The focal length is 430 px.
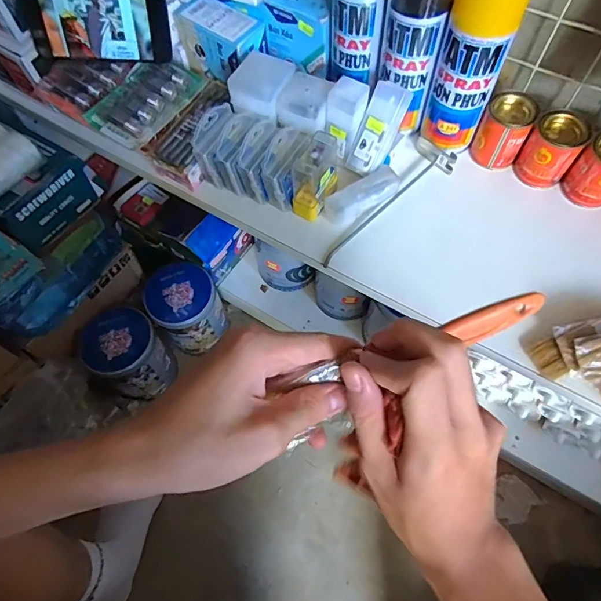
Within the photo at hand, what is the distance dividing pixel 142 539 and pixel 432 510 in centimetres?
58.3

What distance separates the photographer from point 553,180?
51.4 centimetres

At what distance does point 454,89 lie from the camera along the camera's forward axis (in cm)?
46.9

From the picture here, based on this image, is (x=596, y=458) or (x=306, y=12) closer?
(x=306, y=12)

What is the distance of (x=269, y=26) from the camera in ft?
1.788

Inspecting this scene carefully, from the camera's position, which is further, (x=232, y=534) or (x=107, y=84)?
(x=232, y=534)

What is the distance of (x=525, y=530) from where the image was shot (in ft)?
2.251

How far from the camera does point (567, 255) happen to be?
1.782 ft

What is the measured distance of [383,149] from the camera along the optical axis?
510 mm

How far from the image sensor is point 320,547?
664 mm

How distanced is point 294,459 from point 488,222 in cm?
47.8

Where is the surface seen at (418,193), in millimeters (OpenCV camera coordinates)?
(152, -138, 560)

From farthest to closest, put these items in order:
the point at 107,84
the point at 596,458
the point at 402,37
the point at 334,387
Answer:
the point at 596,458
the point at 107,84
the point at 402,37
the point at 334,387

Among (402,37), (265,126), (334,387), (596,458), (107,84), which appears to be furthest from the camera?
(596,458)

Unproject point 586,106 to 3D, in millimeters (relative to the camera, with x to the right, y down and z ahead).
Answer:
(339, -229, 520)

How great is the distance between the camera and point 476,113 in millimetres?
497

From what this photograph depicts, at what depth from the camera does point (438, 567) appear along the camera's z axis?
0.760 feet

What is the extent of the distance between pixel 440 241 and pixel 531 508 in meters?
0.464

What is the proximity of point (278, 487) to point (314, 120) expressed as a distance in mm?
561

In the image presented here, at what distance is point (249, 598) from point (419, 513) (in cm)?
53.9

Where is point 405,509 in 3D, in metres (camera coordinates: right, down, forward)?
(0.056, 0.111, 0.226)

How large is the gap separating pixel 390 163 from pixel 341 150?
68 mm

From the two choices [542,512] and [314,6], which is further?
[542,512]
